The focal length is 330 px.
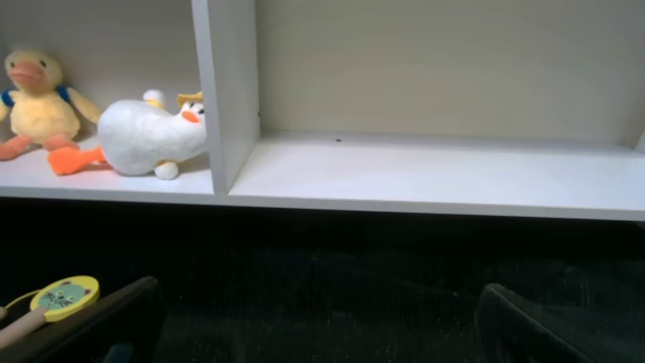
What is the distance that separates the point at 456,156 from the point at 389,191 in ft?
0.47

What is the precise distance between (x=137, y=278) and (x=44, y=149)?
7.89 inches

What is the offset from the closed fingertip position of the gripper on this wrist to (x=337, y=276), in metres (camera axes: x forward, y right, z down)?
(0.252, 0.017, 0.067)

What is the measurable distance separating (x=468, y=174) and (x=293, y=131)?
0.24 metres

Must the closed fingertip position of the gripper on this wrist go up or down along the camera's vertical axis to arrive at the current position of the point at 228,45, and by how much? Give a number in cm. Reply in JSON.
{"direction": "up", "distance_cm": 16.0}

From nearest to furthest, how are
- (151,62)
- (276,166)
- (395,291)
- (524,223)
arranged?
(395,291), (276,166), (151,62), (524,223)

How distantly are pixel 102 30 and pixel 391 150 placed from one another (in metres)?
0.39

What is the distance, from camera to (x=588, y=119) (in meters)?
0.47

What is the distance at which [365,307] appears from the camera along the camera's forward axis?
0.32 metres

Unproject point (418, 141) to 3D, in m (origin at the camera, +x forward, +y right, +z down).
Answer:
(0.463, 0.137, -0.061)

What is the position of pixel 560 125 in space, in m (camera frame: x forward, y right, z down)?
(0.472, 0.346, -0.085)

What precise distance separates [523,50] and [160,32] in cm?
46.2

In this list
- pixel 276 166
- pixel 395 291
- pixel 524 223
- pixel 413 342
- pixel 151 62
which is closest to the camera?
pixel 413 342

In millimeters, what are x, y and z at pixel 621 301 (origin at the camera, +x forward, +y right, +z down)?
(330, 303, 118)

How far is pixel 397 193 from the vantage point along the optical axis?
0.32m

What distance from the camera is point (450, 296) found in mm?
330

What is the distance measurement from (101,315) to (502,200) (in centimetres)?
32.9

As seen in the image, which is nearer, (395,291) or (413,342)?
(413,342)

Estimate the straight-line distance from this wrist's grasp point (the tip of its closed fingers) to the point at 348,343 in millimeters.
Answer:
210

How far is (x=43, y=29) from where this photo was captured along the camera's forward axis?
1.314 ft

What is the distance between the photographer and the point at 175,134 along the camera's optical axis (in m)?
0.33

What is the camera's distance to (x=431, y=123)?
1.564 ft

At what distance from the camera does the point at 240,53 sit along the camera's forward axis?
1.144ft

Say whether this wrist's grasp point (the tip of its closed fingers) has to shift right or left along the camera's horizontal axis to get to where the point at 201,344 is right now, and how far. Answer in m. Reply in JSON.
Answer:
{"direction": "left", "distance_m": 0.100}

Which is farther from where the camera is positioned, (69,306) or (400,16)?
(400,16)

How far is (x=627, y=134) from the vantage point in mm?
475

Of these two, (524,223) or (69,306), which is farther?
(524,223)
